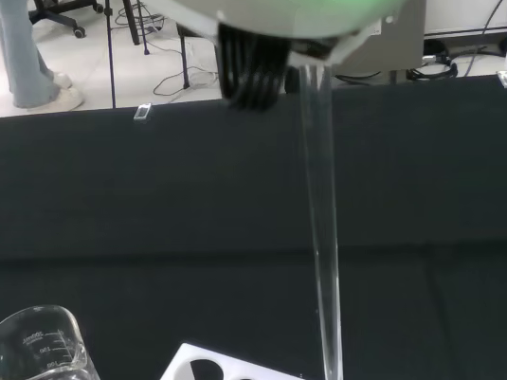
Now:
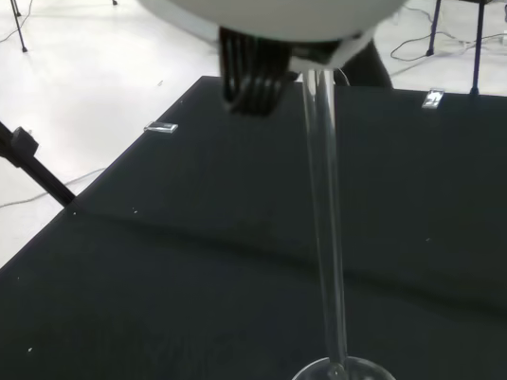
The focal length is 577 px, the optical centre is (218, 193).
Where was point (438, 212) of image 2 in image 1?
[144, 197]
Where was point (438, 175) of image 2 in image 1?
[145, 169]
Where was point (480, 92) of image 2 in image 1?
hidden
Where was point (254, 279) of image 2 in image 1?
out of view
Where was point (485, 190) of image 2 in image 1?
[180, 173]
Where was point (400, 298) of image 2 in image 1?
[113, 268]
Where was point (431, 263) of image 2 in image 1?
[138, 236]
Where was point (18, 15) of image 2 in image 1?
out of view
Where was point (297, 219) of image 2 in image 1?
[27, 228]
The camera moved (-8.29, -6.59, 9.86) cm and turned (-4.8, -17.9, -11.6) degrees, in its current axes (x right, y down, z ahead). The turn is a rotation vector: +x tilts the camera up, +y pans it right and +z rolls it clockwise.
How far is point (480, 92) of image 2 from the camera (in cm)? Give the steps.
In image 1: hidden, so can't triangulate
Depth ≈ 209.4 cm
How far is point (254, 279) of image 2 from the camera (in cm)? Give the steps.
In image 1: out of view, so can't triangulate
Depth ≈ 53.6 cm
